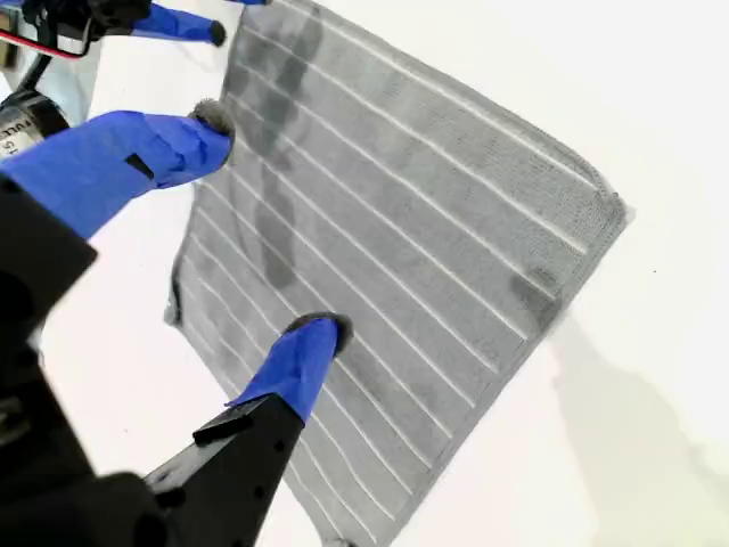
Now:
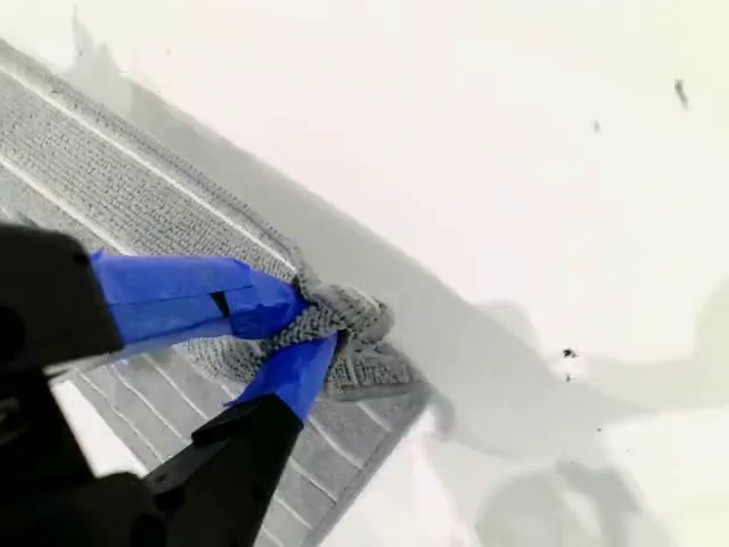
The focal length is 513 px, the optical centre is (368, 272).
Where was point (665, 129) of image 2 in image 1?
out of view
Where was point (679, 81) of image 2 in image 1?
out of view
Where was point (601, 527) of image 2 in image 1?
out of view
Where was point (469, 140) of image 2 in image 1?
out of view
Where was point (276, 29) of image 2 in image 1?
out of view
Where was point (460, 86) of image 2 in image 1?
out of view
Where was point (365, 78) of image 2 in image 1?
out of view
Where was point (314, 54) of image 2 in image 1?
out of view
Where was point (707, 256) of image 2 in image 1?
out of view
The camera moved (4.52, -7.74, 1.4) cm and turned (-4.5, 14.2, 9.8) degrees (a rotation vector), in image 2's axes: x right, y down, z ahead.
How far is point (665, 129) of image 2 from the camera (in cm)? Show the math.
Match in image 1: out of view, so can't triangulate
Depth ≈ 15.1 cm
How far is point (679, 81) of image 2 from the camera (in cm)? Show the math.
Match in image 1: out of view, so can't triangulate
Depth ≈ 14.6 cm
